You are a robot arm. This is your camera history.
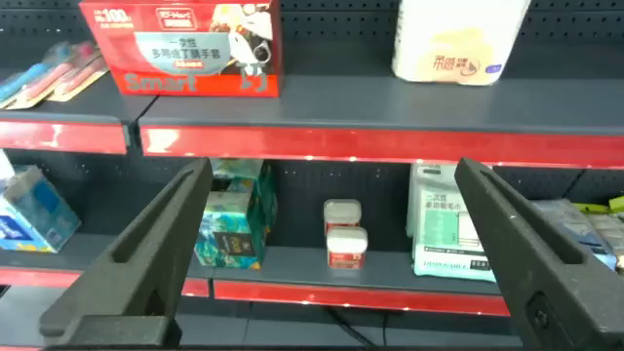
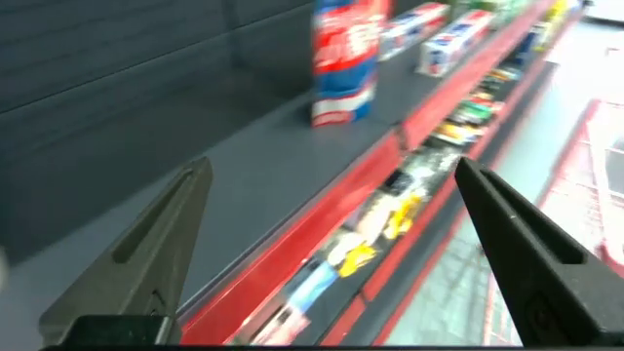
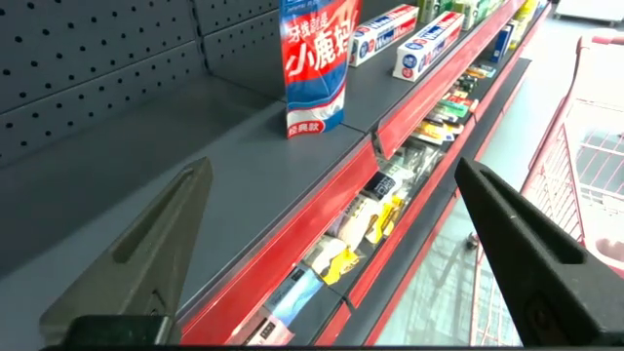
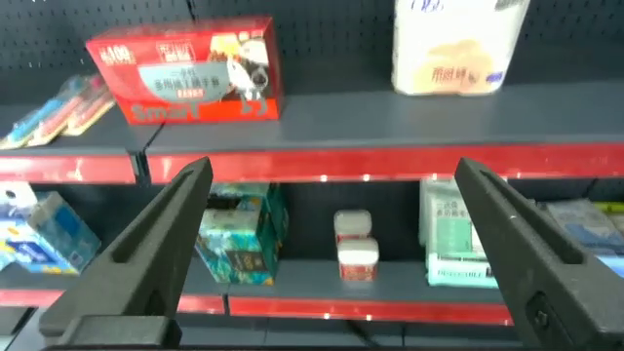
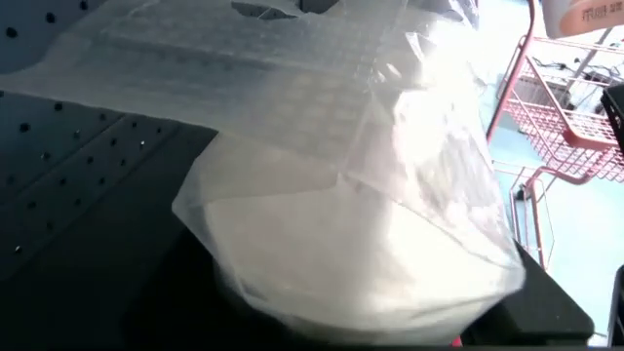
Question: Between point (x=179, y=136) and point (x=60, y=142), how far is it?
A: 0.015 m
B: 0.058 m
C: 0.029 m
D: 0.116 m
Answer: D

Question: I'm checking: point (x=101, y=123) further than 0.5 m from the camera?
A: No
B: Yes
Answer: A

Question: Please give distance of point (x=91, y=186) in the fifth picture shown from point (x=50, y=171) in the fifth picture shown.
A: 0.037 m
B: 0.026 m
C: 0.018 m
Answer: A

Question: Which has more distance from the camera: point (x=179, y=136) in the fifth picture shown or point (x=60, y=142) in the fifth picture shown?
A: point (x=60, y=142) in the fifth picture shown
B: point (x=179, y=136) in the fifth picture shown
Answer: B

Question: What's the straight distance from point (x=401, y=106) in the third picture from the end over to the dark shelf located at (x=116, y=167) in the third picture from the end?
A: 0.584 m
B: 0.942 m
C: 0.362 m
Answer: C

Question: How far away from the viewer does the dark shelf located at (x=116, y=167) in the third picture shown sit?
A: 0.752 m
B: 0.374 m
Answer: B

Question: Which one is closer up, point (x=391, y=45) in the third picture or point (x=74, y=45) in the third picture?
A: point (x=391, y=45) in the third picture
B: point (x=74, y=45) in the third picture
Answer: B

